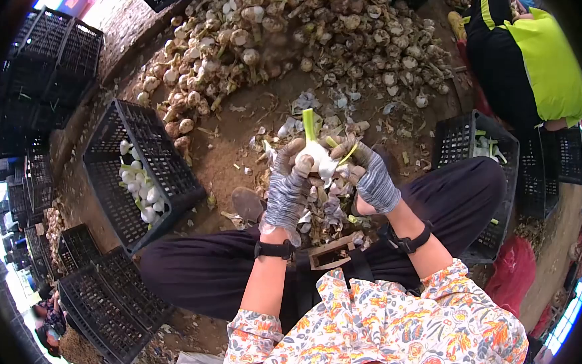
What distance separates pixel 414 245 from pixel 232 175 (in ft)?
1.881

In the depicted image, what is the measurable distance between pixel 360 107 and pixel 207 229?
686mm

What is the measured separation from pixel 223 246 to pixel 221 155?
36.8cm

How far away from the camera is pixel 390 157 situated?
60.4 centimetres

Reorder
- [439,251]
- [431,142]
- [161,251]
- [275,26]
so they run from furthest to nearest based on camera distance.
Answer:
[431,142] → [275,26] → [161,251] → [439,251]

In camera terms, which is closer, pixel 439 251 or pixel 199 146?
pixel 439 251

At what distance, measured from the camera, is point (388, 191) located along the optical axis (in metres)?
0.280

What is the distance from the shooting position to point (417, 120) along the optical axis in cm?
58.8

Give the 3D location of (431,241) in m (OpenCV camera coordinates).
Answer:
(0.251, 0.104, 0.289)

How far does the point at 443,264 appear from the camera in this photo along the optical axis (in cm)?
27.1

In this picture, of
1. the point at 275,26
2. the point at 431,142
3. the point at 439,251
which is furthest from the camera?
the point at 431,142

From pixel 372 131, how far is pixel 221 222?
603 mm

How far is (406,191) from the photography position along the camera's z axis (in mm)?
437

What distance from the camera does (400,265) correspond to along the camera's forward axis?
1.284ft

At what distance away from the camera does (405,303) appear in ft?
0.745

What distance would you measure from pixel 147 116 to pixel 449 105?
113.9cm

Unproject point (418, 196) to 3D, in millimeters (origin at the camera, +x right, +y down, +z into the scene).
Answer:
(293, 31, 404)

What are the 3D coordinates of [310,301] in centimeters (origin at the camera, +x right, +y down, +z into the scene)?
(3.9, 23.7, 35.7)

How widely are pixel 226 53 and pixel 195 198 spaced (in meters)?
0.501

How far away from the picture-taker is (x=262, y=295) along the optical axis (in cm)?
30.7

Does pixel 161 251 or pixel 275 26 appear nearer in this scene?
pixel 161 251

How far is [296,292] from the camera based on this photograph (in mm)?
385

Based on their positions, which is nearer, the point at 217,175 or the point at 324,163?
the point at 324,163
